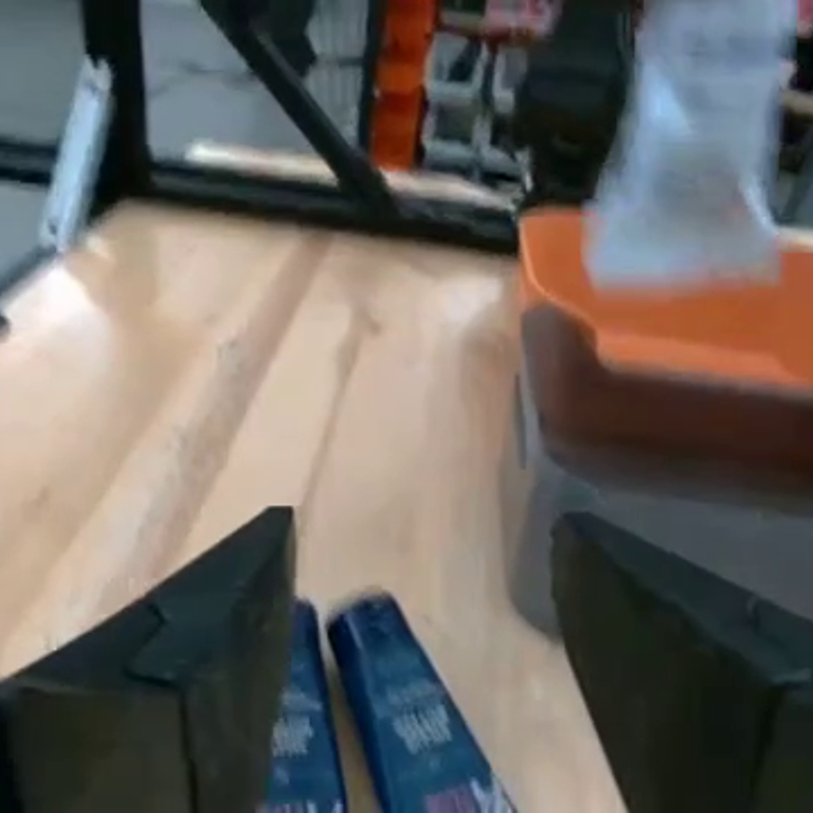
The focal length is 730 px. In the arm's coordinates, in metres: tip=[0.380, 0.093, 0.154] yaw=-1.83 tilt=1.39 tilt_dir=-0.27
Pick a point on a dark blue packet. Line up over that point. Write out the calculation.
Dark blue packet: at (432, 775)
Going straight down, the gripper lands: below the image
Offset right in the image ≈ 0.023 m
Offset up in the image ≈ 0.049 m
Image right, in the arm's axes = (cos(yaw), sin(yaw)) = (cos(-1.83), sin(-1.83)) = (-0.256, -0.967)
Image up, in the arm's axes = (-sin(yaw), cos(yaw)) = (0.967, -0.256)
Move = offset right * image right + offset up * image up = 0.023 * (-0.256, -0.967) + 0.049 * (0.967, -0.256) = (0.041, -0.035) m
Goal = tip + move = (0.380, 0.093) + (0.041, -0.035) = (0.421, 0.058) m
Length of the move = sqrt(0.041^2 + (-0.035)^2) = 0.054 m
Already lined up (within 0.02 m)? 0.054 >= 0.02, so no
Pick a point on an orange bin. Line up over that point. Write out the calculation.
Orange bin: at (735, 339)
Going straight down, the gripper lands: below the image
Offset right in the image ≈ 0.250 m
Offset up in the image ≈ 0.350 m
Image right, in the arm's axes = (cos(yaw), sin(yaw)) = (cos(-1.83), sin(-1.83)) = (-0.256, -0.967)
Image up, in the arm's axes = (-sin(yaw), cos(yaw)) = (0.967, -0.256)
Move = offset right * image right + offset up * image up = 0.250 * (-0.256, -0.967) + 0.350 * (0.967, -0.256) = (0.274, -0.331) m
Goal = tip + move = (0.380, 0.093) + (0.274, -0.331) = (0.654, -0.238) m
Length of the move = sqrt(0.274^2 + (-0.331)^2) = 0.430 m
Already lined up (within 0.02 m)? 0.430 >= 0.02, so no
